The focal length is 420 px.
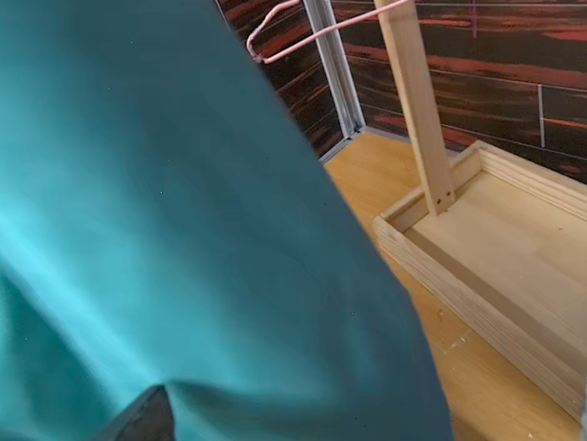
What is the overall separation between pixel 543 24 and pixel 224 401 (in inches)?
22.86

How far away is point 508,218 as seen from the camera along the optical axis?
0.58 m

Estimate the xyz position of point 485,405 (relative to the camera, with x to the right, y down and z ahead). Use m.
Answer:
(0.206, 0.181, 0.441)

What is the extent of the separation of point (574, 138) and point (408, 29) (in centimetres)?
30.5

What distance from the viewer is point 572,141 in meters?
0.56

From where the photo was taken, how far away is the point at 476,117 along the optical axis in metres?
0.68

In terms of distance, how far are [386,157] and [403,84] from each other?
318mm

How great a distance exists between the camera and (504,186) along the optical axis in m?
0.62

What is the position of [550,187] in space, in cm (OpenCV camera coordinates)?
(37.0, -4.2, 54.8)

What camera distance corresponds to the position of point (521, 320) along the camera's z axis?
475 mm

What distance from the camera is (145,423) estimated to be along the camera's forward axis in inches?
4.01

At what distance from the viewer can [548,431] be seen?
15.79 inches

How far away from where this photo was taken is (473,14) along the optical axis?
0.56 meters

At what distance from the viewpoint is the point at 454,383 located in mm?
471

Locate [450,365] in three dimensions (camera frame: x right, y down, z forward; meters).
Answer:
(0.185, 0.155, 0.486)
